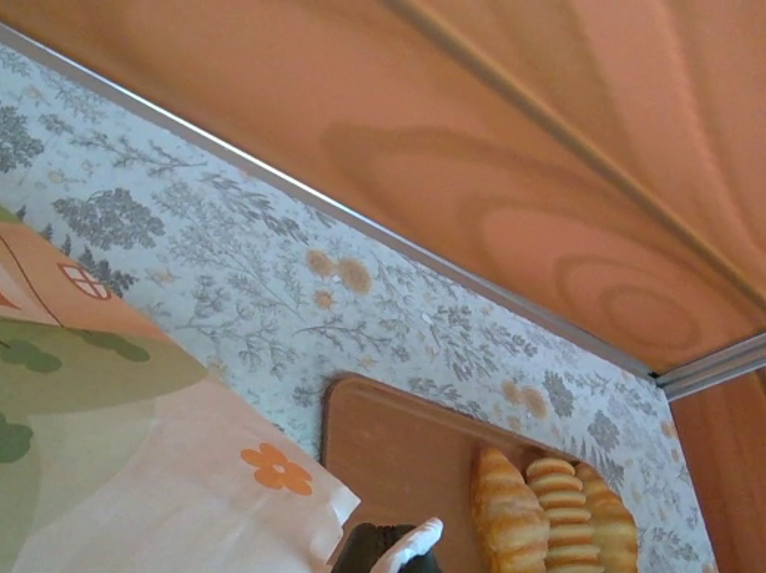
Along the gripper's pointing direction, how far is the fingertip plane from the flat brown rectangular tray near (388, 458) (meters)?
0.317
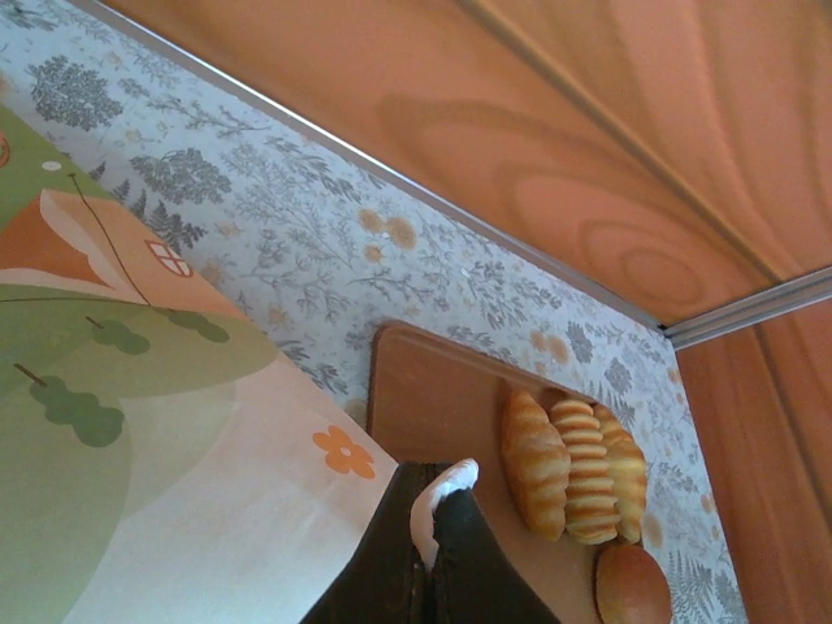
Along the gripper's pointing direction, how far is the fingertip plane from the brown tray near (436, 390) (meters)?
0.323
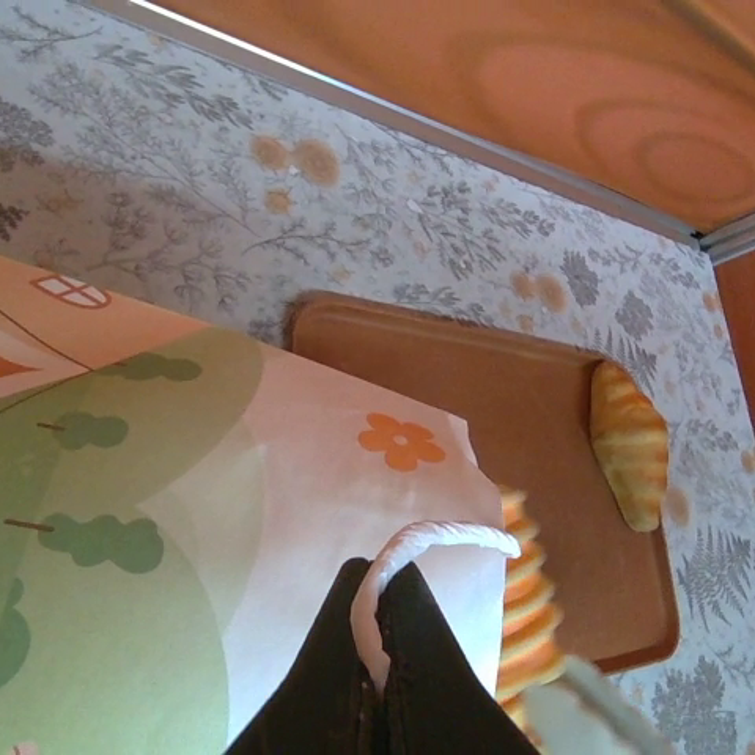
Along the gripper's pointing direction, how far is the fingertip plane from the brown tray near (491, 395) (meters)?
0.369
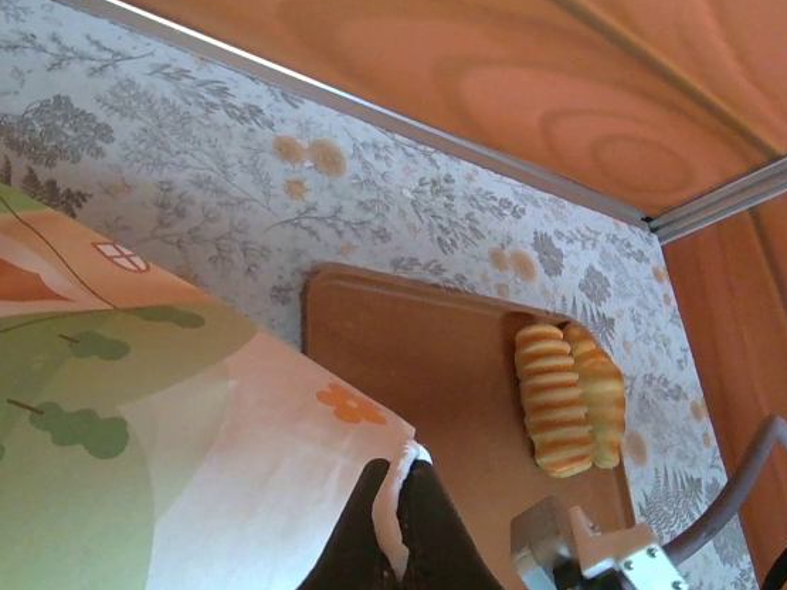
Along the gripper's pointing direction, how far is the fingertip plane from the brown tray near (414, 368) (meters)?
0.332
